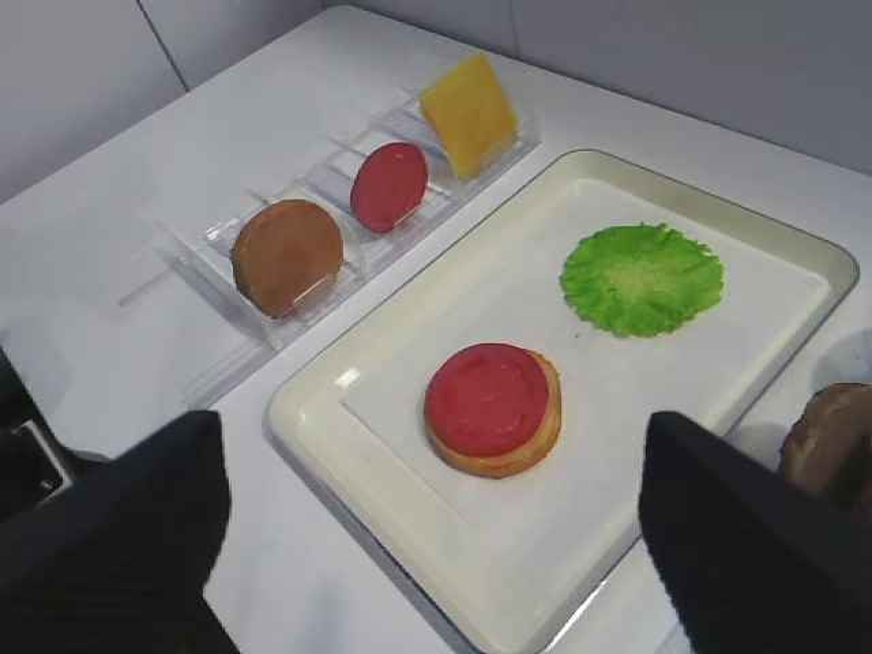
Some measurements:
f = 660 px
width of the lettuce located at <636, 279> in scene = 11.8 centimetres
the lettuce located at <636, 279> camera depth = 51.1 centimetres
